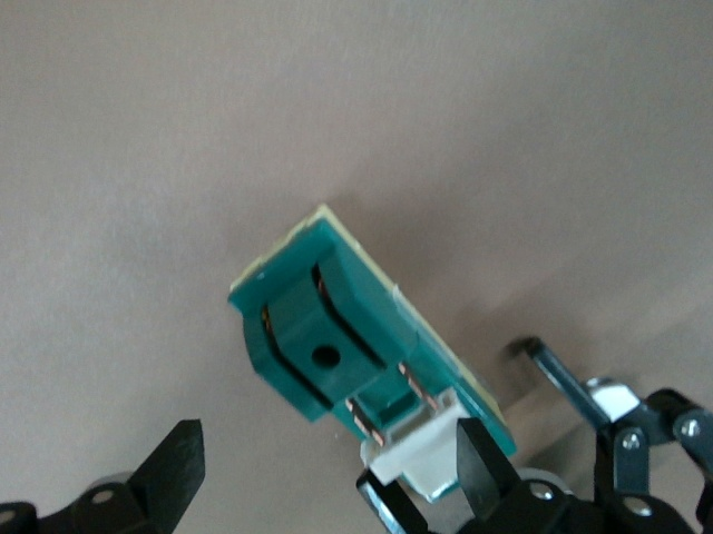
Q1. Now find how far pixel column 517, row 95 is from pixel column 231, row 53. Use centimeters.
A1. 9.8

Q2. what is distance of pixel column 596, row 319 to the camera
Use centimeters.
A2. 18.1

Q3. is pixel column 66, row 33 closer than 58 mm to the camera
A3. No.

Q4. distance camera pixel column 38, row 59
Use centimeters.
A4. 14.0

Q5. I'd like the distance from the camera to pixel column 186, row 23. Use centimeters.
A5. 13.8

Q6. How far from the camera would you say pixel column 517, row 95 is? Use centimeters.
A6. 14.9

